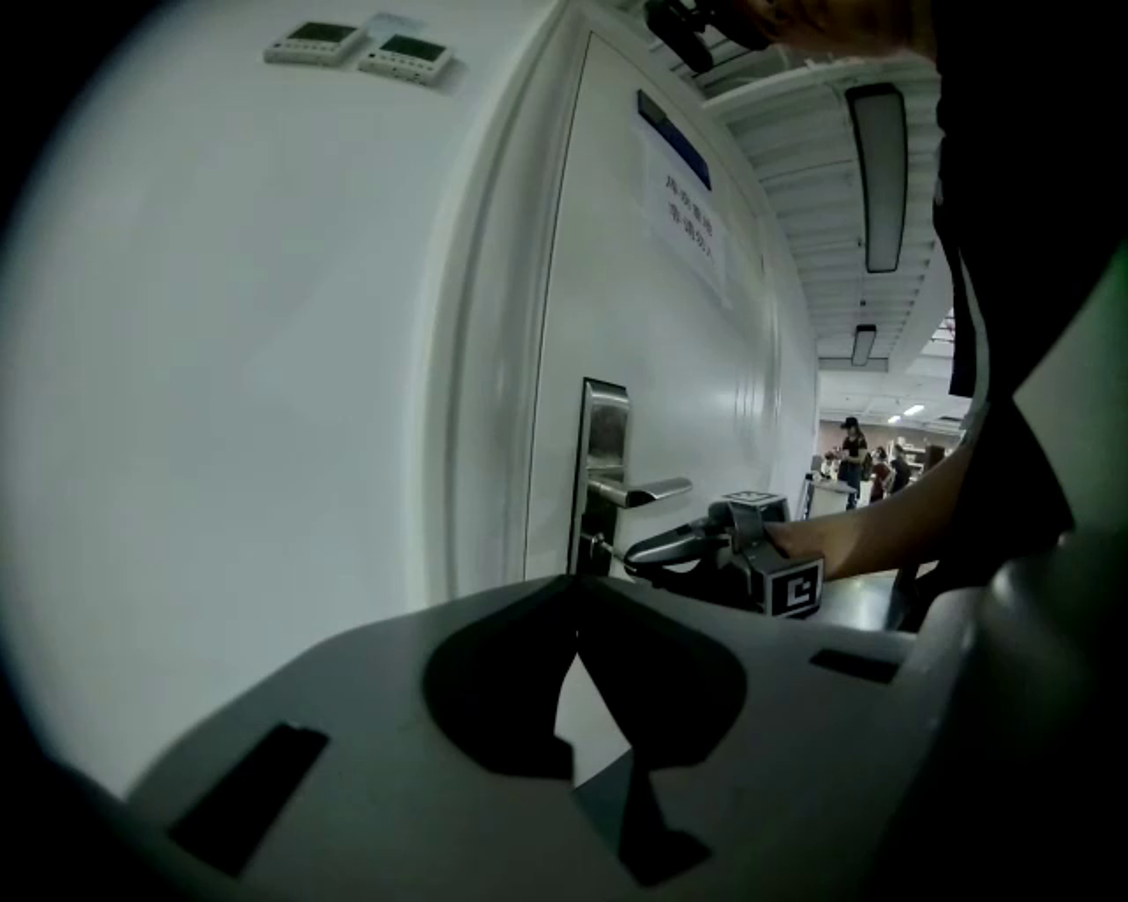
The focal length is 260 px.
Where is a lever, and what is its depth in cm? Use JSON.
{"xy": [624, 495], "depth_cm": 28.3}
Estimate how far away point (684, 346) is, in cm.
42.6
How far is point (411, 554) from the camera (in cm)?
19.3
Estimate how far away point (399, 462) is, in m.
0.18
